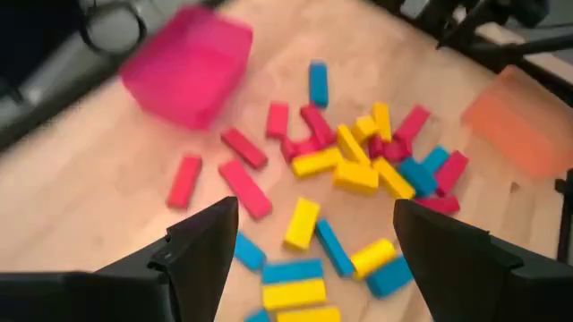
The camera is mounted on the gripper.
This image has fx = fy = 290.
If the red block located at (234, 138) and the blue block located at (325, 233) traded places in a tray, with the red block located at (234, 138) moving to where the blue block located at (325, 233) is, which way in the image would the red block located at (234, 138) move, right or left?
right
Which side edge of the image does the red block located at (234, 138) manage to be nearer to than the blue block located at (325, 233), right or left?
left
